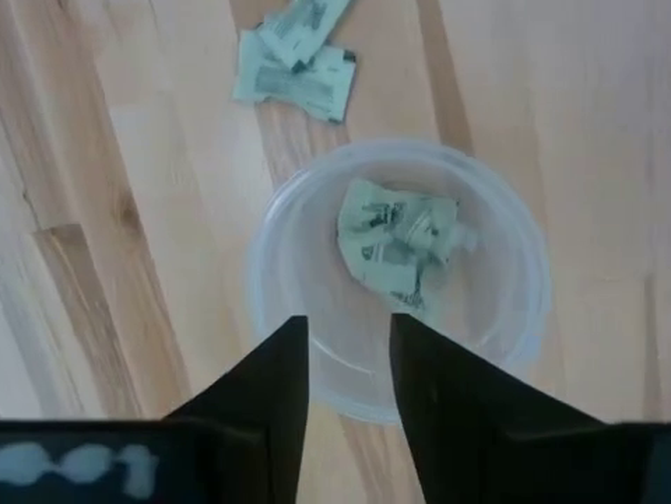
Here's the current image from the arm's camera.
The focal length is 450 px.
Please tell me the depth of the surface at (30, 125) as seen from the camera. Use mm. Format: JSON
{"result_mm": 269}
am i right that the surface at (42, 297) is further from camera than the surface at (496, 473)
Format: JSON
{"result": true}
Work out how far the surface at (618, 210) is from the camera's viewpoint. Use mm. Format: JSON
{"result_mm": 227}
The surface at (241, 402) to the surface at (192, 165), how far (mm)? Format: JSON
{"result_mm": 218}
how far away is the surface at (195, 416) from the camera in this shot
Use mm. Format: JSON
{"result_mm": 60}
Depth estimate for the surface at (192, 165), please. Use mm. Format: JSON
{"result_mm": 257}
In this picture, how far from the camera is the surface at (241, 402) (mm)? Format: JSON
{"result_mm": 63}
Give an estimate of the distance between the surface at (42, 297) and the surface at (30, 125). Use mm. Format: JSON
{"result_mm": 114}
